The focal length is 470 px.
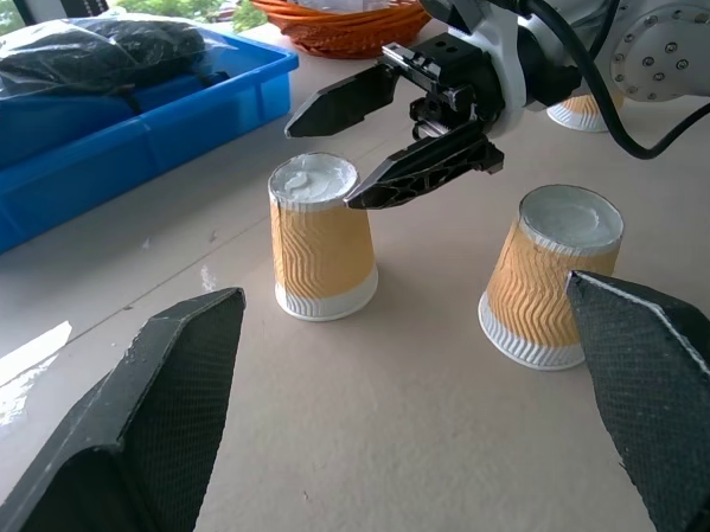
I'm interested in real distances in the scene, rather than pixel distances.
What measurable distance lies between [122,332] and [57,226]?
0.491 feet

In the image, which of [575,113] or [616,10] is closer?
[616,10]

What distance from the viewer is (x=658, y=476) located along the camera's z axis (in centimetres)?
7.0

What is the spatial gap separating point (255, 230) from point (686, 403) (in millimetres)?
342

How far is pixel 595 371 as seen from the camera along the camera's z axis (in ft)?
0.295

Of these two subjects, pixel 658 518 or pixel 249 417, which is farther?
pixel 249 417

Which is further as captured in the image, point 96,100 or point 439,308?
point 96,100

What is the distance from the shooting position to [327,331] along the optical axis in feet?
0.973

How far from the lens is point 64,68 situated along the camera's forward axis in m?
0.379

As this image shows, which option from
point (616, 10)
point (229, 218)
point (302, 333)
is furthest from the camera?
point (229, 218)

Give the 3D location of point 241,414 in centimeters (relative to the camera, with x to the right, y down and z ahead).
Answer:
(-6.3, 8.3, 26.0)

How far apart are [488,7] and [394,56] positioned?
0.060m

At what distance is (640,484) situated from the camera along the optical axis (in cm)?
7.4

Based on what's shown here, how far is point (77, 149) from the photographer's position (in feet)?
1.196

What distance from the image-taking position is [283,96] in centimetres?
49.7

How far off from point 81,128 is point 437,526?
39.7cm

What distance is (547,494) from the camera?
8.30 inches

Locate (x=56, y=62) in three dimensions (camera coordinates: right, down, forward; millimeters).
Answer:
(-240, -164, 376)

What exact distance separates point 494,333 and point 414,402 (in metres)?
0.063

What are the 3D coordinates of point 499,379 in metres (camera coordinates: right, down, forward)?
(0.081, 0.064, 0.257)

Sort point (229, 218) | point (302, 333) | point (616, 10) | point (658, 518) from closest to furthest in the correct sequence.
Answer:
point (658, 518) < point (616, 10) < point (302, 333) < point (229, 218)

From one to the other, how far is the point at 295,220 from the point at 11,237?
26.1 centimetres

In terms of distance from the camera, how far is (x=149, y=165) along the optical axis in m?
0.420
